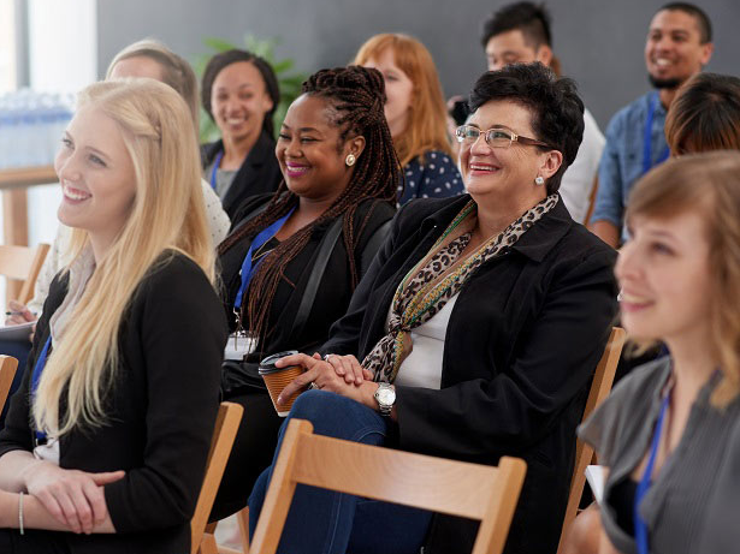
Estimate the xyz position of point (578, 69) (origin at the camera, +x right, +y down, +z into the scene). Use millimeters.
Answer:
(1141, -1142, 6257)

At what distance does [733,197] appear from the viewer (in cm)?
137

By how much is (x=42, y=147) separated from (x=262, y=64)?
58.0 inches

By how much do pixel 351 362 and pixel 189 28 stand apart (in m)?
5.90

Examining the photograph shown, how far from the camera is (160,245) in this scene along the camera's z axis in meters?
1.98

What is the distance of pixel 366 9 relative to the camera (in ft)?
23.4

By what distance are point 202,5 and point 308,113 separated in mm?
5039

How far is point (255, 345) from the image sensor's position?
3033 millimetres

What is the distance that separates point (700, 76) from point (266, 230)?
125cm

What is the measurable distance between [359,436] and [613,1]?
4.38m

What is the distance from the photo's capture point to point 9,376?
2.24m

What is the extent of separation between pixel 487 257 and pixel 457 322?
162 millimetres

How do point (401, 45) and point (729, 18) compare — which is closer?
point (401, 45)

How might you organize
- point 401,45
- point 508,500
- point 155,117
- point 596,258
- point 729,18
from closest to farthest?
point 508,500 → point 155,117 → point 596,258 → point 401,45 → point 729,18

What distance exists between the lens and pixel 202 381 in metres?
1.89

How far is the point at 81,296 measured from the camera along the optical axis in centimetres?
208

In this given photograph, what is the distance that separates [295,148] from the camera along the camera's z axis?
10.2 ft

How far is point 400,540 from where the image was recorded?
7.51 feet

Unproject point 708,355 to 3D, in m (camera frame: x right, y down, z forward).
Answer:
(0.43, 0.10, 1.45)

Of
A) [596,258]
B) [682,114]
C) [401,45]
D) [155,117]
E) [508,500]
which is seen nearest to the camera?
[508,500]

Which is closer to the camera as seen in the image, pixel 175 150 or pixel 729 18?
pixel 175 150

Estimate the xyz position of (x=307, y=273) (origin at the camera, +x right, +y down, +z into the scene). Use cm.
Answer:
(-16, -1, 300)
